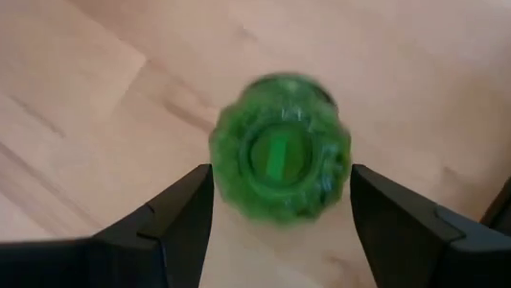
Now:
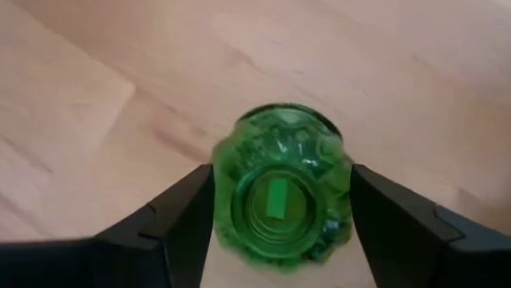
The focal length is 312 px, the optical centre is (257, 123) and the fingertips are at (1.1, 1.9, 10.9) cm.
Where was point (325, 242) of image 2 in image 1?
[319, 200]
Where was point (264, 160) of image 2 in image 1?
[268, 120]
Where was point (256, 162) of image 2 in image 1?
[261, 121]
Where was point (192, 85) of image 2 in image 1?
[201, 60]
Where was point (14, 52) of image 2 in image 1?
[29, 22]
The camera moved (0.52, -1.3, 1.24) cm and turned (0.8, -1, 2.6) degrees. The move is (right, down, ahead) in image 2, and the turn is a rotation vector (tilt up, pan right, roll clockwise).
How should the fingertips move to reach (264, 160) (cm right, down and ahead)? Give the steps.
Same point in image 1: (268, 120)
Lens distortion: small
With the camera's turn undone = (268, 120) rotated by (-0.8, 1, -2.6) degrees = (273, 124)
Shift in y = 124 − 160 = -36 px
Pixels from centre = 124 − 123 = 1 px
Depth = (focal length × move down − pixels from centre × move ahead) / shift = (312 × (-1.3) − 1 × 1.24) / (-36) = (-405.6 − 1.24) / (-36) = -406.84 / (-36) = 11.3 cm
Right of the camera = (x − centre x) × depth / focal length = (264 − 257) × 11.3 / 312 = 0.3 cm
Down from the camera = (y − centre y) × depth / focal length = (160 − 123) × 11.3 / 312 = 1.3 cm
Offset = (right, down, depth) − fingertips = (0.3, 1.3, 11.3) − (1.1, 1.9, 10.9) = (-0.8, -0.6, 0.4) cm
Between the fingers? maybe
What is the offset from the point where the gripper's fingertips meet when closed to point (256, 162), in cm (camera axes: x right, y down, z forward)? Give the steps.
Same point in image 1: (261, 121)
Lens distortion: small
With the camera's turn undone = (261, 121) rotated by (-0.8, 1, -2.6) degrees = (266, 125)
Shift in y = 125 − 162 = -37 px
Pixels from centre = 125 − 123 = 2 px
Depth = (focal length × move down − pixels from centre × move ahead) / shift = (312 × (-1.3) − 2 × 1.24) / (-37) = (-405.6 − 2.48) / (-37) = -408.08 / (-37) = 11.0 cm
Right of the camera = (x − centre x) × depth / focal length = (256 − 257) × 11.0 / 312 = 0.0 cm
Down from the camera = (y − centre y) × depth / focal length = (162 − 123) × 11.0 / 312 = 1.4 cm
Offset = (right, down, depth) − fingertips = (0.0, 1.4, 11.0) − (1.1, 1.9, 10.9) = (-1.1, -0.5, 0.1) cm
Between the fingers? yes
